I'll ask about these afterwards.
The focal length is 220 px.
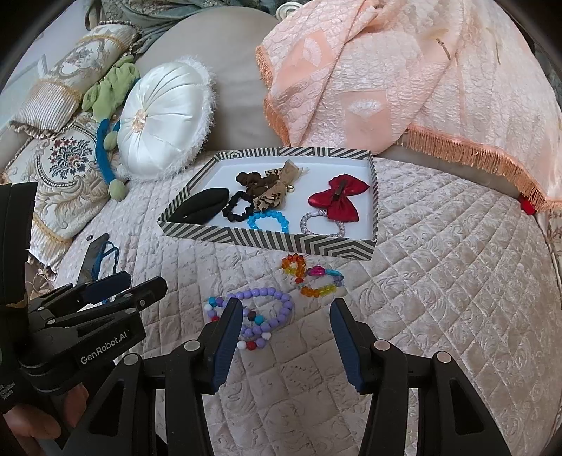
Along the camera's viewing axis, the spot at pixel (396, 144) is 36 cm out.
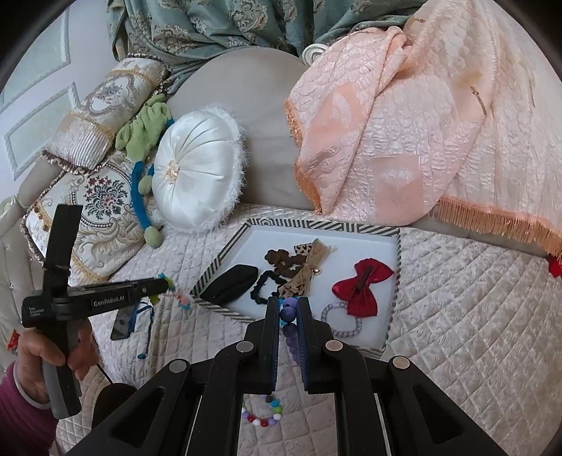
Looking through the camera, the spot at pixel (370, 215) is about 42 cm away.
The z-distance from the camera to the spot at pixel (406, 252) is 36 cm.
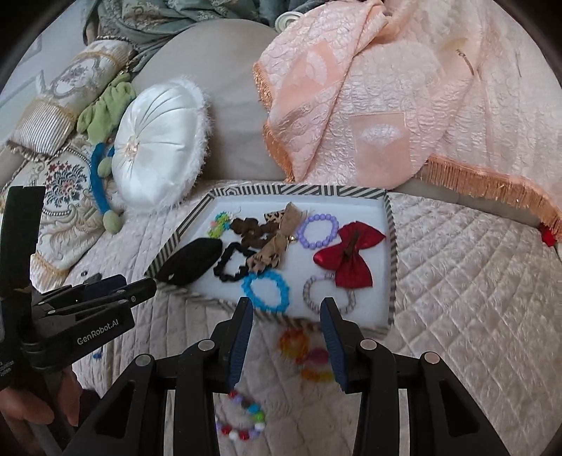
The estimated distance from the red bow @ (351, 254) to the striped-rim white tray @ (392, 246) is 5 cm.
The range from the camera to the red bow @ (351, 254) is 25 cm.
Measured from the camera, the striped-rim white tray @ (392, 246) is 24 cm away.
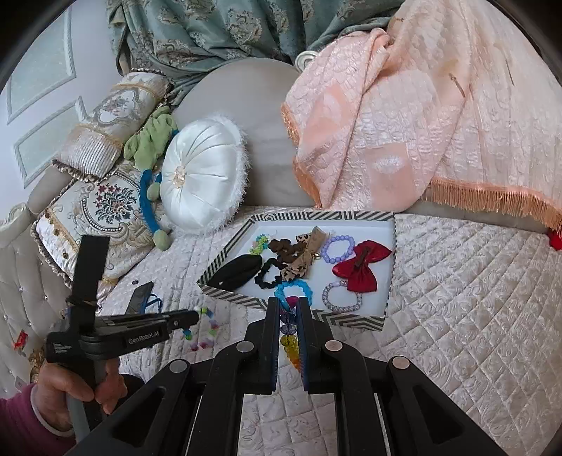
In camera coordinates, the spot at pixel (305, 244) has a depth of 39 cm.
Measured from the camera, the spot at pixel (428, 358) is 19 cm away.
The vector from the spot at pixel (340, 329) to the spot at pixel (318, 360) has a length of 22 cm.
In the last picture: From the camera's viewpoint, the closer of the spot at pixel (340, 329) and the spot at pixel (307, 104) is the spot at pixel (340, 329).
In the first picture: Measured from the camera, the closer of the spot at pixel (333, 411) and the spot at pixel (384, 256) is the spot at pixel (333, 411).
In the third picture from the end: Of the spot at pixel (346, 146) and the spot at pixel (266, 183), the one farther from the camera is the spot at pixel (266, 183).
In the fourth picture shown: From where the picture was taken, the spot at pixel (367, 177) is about 42 cm away.
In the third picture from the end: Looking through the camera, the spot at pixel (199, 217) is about 54 cm away.
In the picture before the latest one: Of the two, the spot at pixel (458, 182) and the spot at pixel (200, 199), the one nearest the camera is the spot at pixel (458, 182).
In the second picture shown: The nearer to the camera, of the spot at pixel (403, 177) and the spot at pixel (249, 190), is the spot at pixel (403, 177).
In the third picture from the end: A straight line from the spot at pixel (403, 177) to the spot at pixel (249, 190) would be 45 cm long.
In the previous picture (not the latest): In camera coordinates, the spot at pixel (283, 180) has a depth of 50 cm.
